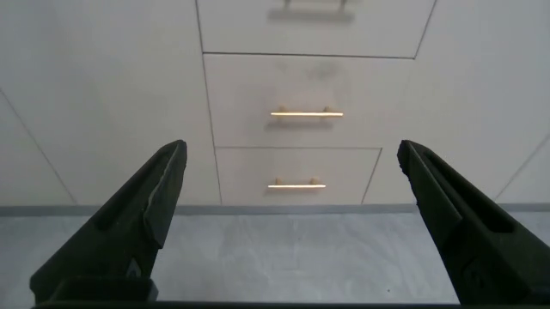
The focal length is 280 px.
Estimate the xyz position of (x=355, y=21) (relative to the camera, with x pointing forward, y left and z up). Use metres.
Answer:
(0.499, -0.144, 0.240)

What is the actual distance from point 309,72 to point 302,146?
189 mm

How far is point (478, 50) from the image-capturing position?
55.8 centimetres

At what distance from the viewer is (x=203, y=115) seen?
23.47 inches

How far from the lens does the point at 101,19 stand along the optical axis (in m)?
0.461

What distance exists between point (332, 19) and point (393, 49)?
0.463 ft

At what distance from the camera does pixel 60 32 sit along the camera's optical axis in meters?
0.470

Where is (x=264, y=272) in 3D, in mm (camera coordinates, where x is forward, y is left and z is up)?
(774, 28, -323)

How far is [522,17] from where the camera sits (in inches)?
20.56

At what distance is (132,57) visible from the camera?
19.96 inches

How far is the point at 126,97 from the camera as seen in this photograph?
0.557 meters

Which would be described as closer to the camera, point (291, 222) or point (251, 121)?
point (251, 121)

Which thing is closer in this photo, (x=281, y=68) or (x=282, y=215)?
(x=281, y=68)

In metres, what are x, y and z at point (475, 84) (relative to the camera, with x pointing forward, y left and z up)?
(0.610, -0.440, 0.156)

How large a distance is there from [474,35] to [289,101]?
378 mm

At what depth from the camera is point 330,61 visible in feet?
1.788

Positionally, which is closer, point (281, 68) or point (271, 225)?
point (281, 68)

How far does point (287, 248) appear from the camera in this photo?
2.749ft

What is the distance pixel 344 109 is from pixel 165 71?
37.6cm

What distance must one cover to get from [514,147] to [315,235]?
0.598m

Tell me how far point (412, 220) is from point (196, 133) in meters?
0.777
